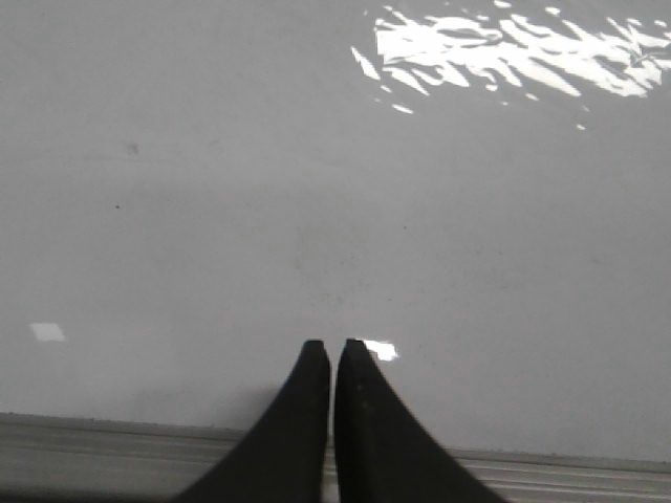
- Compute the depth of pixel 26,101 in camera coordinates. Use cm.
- About 16.0 cm.
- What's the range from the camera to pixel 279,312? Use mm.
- Somewhere near 153 mm.
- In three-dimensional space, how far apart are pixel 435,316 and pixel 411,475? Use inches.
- About 3.5 in.
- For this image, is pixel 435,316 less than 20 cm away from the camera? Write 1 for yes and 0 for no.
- 1
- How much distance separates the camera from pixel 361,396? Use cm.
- 8.7 cm or so.
